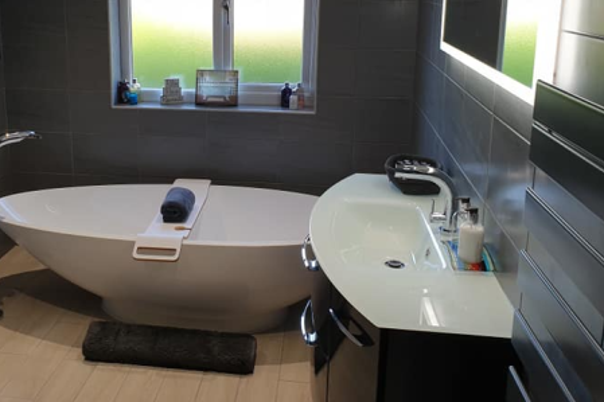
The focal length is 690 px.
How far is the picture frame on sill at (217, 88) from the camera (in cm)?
419.5
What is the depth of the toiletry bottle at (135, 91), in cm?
432.8
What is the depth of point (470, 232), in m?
2.021
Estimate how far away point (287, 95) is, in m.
4.121
